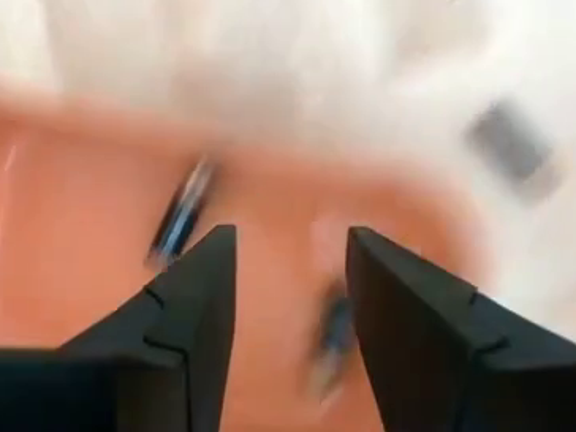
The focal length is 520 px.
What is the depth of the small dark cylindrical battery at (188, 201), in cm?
23.7
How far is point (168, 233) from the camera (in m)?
0.23
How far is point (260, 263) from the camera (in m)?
0.23
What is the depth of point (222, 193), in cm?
23.1
